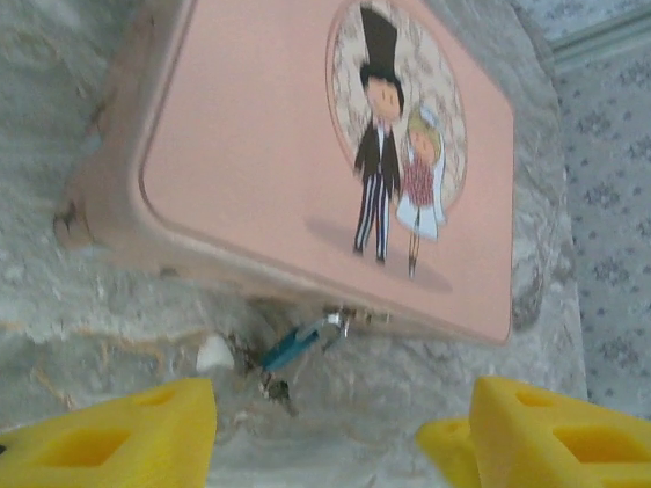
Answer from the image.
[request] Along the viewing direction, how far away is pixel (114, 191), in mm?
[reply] 132 millimetres.
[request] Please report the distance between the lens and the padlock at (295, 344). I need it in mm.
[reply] 227 millimetres from the camera.
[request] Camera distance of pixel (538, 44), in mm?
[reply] It's about 646 millimetres away.
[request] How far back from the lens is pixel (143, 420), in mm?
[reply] 73 millimetres.
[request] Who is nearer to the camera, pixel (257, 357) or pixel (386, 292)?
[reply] Pixel (386, 292) is closest.
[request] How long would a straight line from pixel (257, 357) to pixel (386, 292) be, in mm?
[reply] Looks like 92 millimetres.
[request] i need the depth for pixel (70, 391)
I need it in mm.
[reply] It's about 187 millimetres away.
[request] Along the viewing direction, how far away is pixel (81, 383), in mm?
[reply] Somewhere near 191 millimetres.
